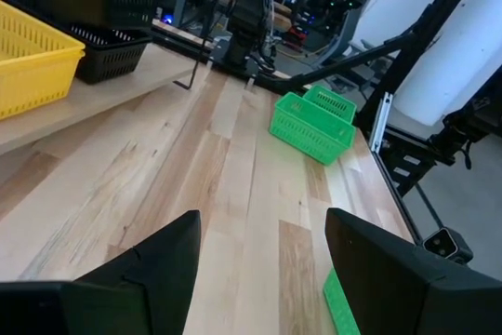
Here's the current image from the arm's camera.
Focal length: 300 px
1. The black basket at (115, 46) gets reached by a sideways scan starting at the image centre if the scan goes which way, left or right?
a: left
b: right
a
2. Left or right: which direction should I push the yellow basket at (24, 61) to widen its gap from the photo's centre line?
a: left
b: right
a
